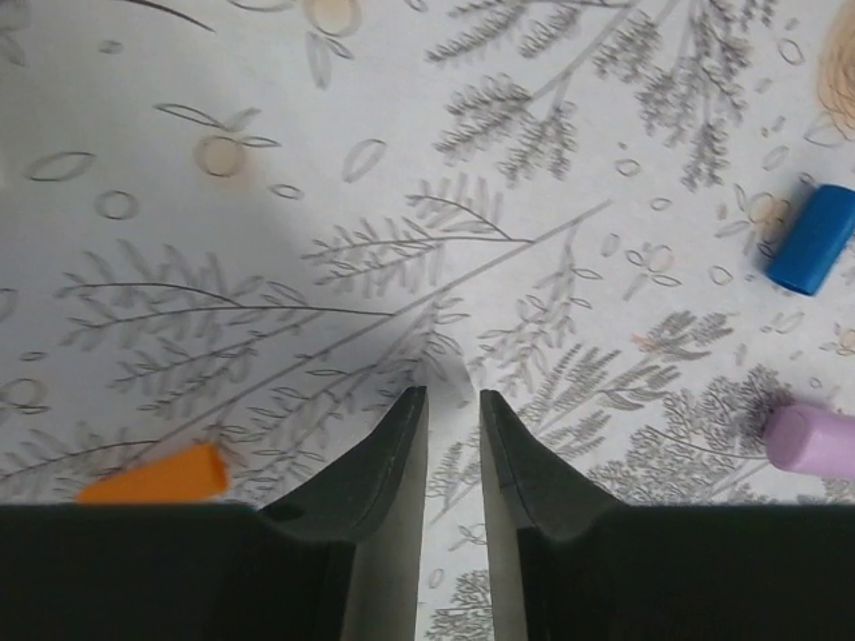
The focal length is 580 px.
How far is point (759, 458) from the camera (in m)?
0.210
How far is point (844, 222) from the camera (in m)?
0.165
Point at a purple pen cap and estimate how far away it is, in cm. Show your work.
Position in the image: (820, 441)
Endpoints: (814, 475), (827, 412)
Size in pixels = sqrt((827 - 814)**2 + (475 - 412)**2) = 64 px
Actual size ~ 2.2 cm
Depth = focal length * actual size / size in pixels = 580 * 2.2 / 64 = 19.9 cm
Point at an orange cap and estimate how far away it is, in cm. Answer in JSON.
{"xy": [187, 477], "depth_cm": 13.3}
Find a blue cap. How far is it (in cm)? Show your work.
Position in the image: (824, 227)
Endpoints: (787, 288), (848, 188)
Size in pixels = sqrt((848 - 787)**2 + (288 - 188)**2) = 117 px
Actual size ~ 3.2 cm
Depth = focal length * actual size / size in pixels = 580 * 3.2 / 117 = 15.9 cm
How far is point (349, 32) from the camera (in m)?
0.117
